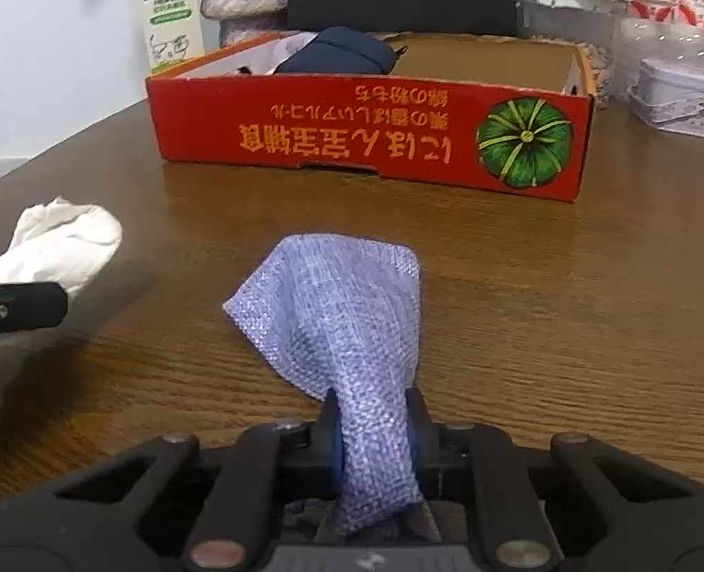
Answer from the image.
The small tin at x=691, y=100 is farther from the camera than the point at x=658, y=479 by 34.7 cm.
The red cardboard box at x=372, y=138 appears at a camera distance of 33.2 cm.
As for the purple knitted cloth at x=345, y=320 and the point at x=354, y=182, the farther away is the point at x=354, y=182.
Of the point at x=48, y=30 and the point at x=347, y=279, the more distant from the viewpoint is the point at x=48, y=30.
